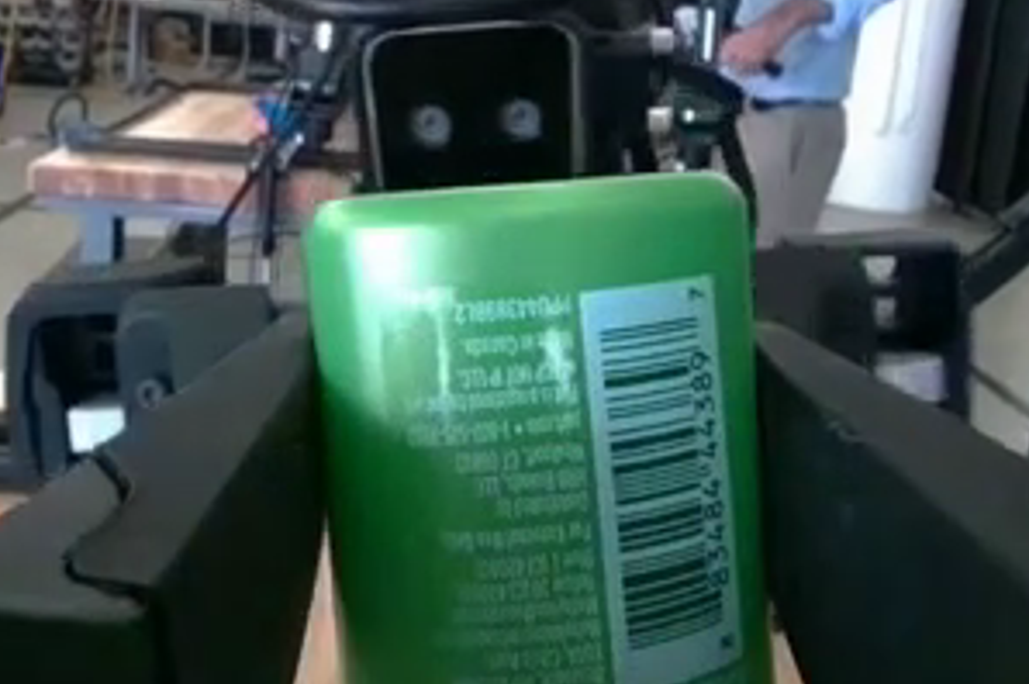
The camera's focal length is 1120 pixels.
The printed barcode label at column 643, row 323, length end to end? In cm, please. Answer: 3 cm
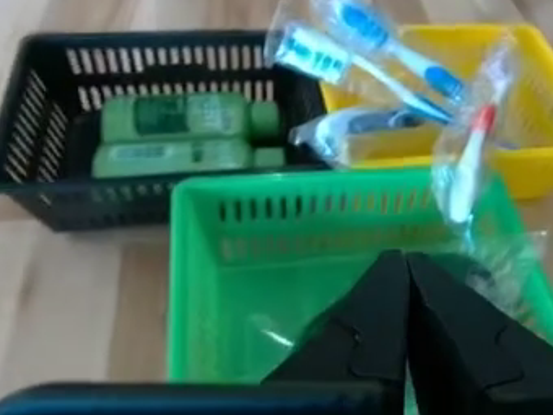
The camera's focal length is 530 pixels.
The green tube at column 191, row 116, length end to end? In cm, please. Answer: 10 cm
